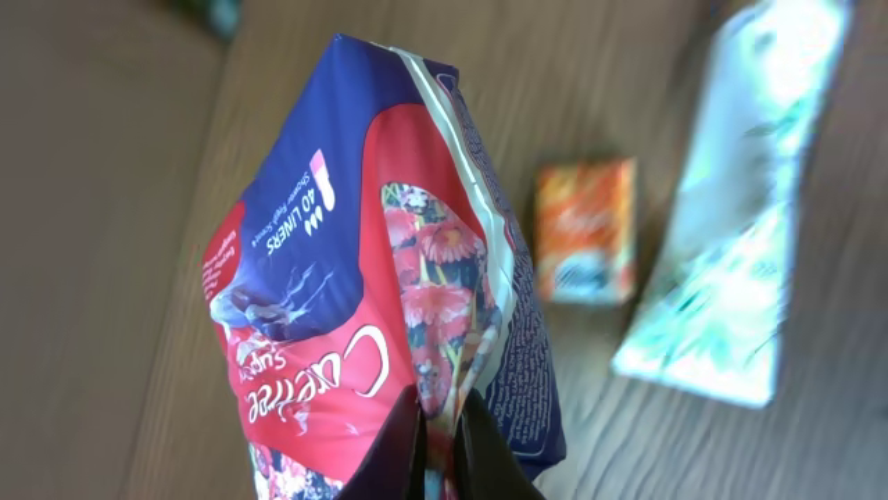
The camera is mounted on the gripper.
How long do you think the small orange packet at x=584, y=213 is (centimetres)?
7.5 centimeters
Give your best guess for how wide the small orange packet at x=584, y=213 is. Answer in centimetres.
5.1 centimeters
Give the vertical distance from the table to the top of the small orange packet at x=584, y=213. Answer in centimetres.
2.6 centimeters
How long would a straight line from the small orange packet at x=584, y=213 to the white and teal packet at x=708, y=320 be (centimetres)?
7.9 centimeters
